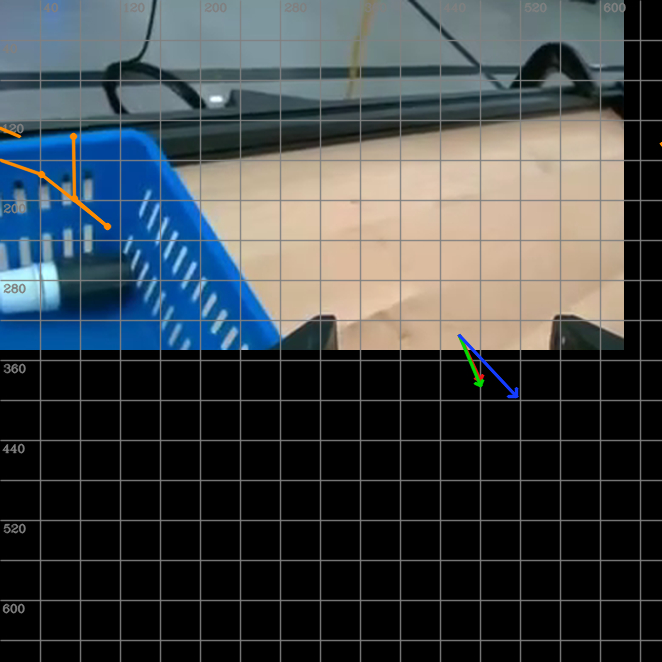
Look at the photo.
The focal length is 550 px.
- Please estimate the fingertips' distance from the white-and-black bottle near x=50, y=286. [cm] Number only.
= 14.9
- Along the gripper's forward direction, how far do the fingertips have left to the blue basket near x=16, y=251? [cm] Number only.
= 8.0
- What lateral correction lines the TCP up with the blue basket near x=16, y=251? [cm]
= 14.1 to the left
